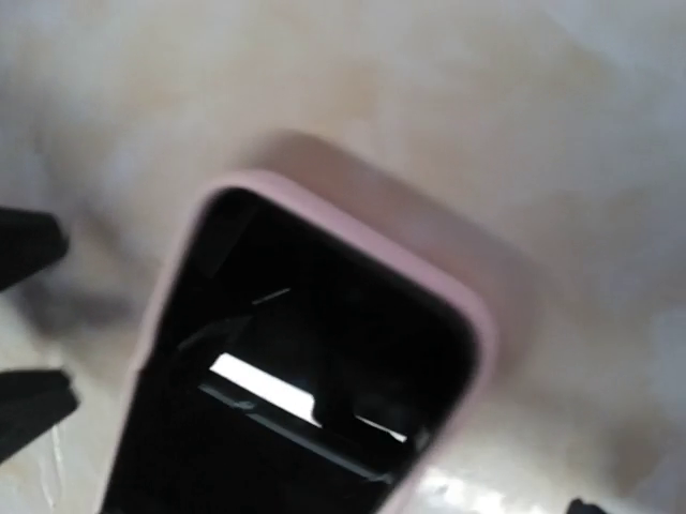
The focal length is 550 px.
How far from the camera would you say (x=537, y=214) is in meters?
0.102

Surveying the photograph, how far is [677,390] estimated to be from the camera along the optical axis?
0.301 ft

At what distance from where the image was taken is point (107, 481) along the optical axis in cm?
15.7

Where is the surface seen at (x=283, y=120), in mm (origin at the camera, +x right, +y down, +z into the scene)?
(-13, -32, 124)

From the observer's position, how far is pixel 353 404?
119 millimetres

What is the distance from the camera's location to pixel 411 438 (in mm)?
115

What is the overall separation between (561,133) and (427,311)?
0.144 feet

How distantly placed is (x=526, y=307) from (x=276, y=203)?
0.057 m

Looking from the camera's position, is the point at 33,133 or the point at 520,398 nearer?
the point at 520,398

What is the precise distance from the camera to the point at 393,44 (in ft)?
0.364

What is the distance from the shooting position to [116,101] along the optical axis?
0.487 feet

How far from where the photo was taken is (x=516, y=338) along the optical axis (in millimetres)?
105

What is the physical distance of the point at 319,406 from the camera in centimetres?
12.0

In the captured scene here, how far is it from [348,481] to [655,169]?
0.093 m

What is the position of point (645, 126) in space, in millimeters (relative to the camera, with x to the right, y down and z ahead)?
(56, -24, 91)

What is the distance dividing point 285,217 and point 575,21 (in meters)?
0.071

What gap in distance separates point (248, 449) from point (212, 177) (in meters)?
0.068

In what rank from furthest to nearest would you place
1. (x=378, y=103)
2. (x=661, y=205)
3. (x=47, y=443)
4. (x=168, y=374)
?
(x=47, y=443) > (x=168, y=374) > (x=378, y=103) > (x=661, y=205)

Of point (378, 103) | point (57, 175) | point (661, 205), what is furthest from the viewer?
point (57, 175)

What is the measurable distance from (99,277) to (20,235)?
1.08 inches

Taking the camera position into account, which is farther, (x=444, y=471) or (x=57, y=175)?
(x=57, y=175)

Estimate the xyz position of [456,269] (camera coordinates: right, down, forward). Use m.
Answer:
(0.024, 0.002, 0.110)

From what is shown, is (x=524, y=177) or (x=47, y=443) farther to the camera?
(x=47, y=443)
